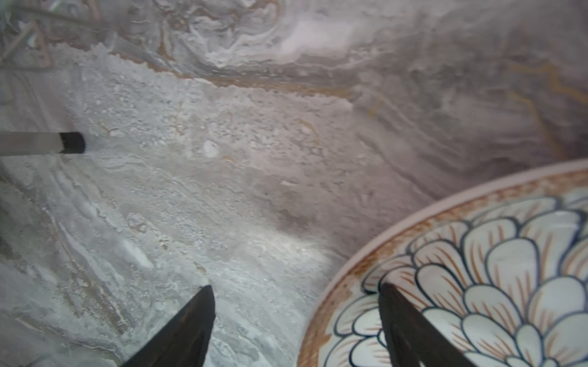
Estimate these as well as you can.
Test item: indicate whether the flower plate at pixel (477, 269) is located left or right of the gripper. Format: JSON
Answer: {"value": "right"}
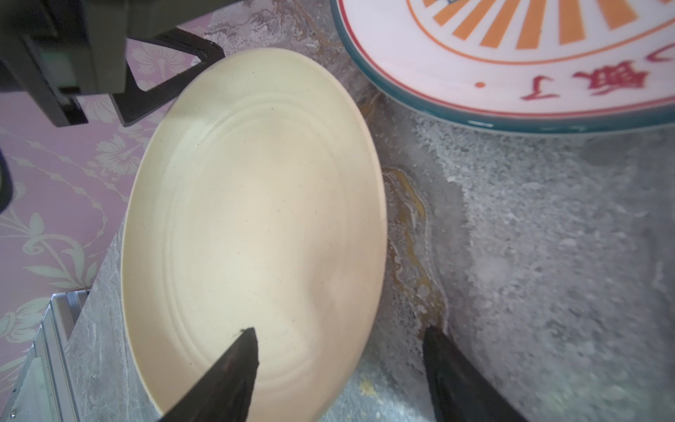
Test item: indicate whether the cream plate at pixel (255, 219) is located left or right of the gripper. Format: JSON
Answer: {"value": "left"}
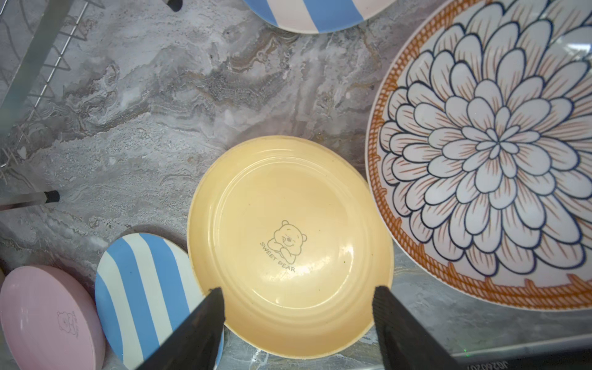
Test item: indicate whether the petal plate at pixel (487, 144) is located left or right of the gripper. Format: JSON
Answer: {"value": "right"}
